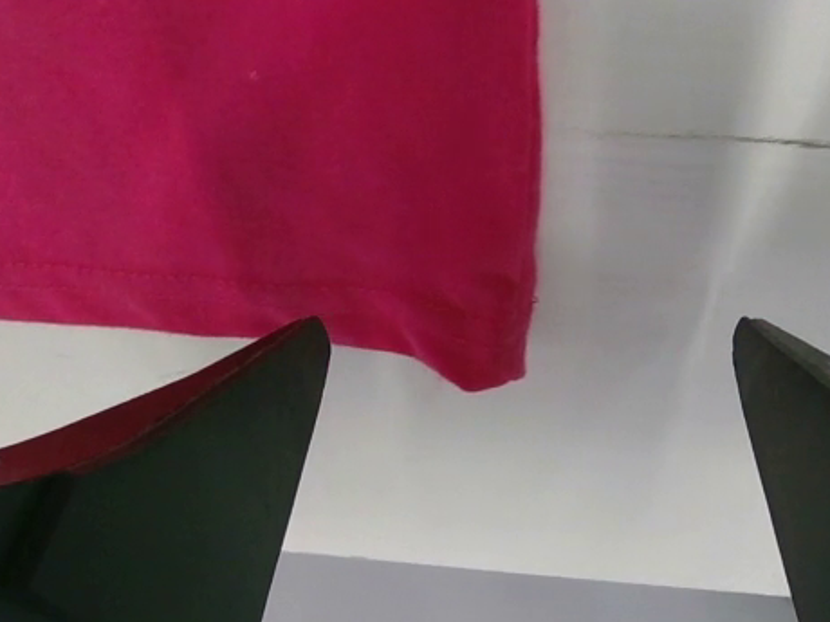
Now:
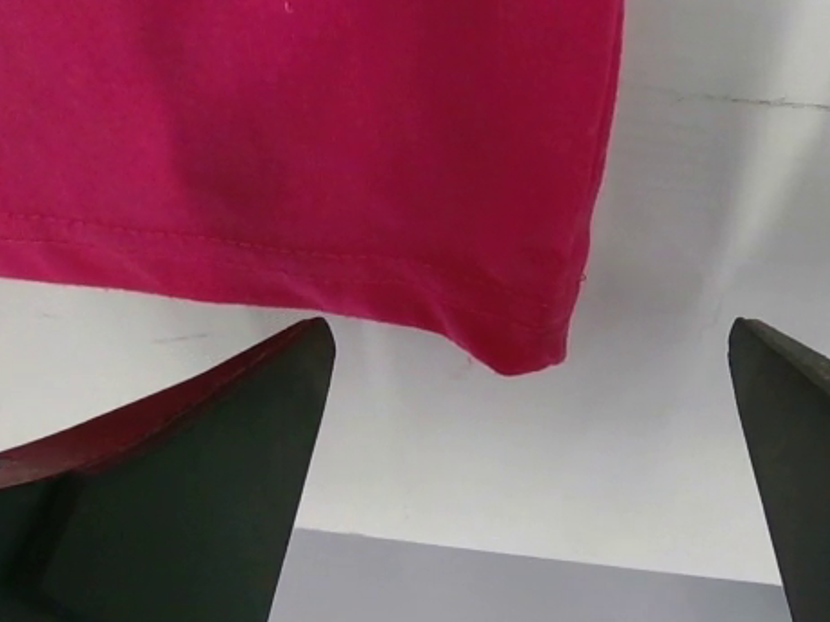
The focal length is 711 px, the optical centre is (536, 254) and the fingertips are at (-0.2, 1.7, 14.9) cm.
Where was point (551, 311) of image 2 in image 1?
[505, 331]
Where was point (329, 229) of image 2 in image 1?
[305, 265]
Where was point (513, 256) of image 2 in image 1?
[467, 283]
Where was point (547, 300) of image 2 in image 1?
[501, 321]
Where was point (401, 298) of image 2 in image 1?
[373, 325]
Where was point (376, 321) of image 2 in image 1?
[352, 347]
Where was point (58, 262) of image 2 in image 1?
[69, 305]
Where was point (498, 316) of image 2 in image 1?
[459, 338]
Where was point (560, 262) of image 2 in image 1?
[510, 286]
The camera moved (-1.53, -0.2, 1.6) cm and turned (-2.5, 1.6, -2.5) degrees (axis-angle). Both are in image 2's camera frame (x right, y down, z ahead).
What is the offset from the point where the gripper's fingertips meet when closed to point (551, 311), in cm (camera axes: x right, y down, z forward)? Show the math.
In image 1: (505, 331)
Lens distortion: small
Without the rotation = (505, 331) rotated by (2.5, -1.6, 2.5) degrees = (483, 298)
Disparity in x = 483 − 551 = -68 px
Pixels from centre = 483 − 536 = -53 px
Depth = (focal length × move right − pixels from centre × move ahead) ÷ disparity = (711 × (-1.53) − (-53) × 1.6) ÷ (-68) = (-1087.83 − (-84.8)) ÷ (-68) = -1003.03 ÷ (-68) = 14.8 cm
Right of the camera = (x − centre x) × depth ÷ focal length = (551 − 536) × 14.8 ÷ 711 = 0.3 cm
Down from the camera = (y − centre y) × depth ÷ focal length = (311 − 254) × 14.8 ÷ 711 = 1.2 cm
From the fingertips = (right, down, depth) − fingertips = (0.3, 1.2, 14.8) − (-0.2, 1.7, 14.9) = (0.5, -0.5, -0.1) cm
Between the fingers? yes
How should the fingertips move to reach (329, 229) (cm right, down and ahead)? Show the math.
In image 1: (305, 265)
Lens distortion: small
Without the rotation = (305, 265) rotated by (2.5, -1.6, 2.5) degrees = (283, 223)
Disparity in x = 283 − 329 = -46 px
Pixels from centre = 283 − 536 = -253 px
Depth = (focal length × move right − pixels from centre × move ahead) ÷ disparity = (711 × (-1.53) − (-253) × 1.6) ÷ (-46) = (-1087.83 − (-404.8)) ÷ (-46) = -683.03 ÷ (-46) = 14.8 cm
Right of the camera = (x − centre x) × depth ÷ focal length = (329 − 536) × 14.8 ÷ 711 = -4.3 cm
Down from the camera = (y − centre y) × depth ÷ focal length = (229 − 254) × 14.8 ÷ 711 = -0.5 cm
From the fingertips = (right, down, depth) − fingertips = (-4.3, -0.5, 14.8) − (-0.2, 1.7, 14.9) = (-4.1, -2.2, -0.1) cm
Between the fingers? no
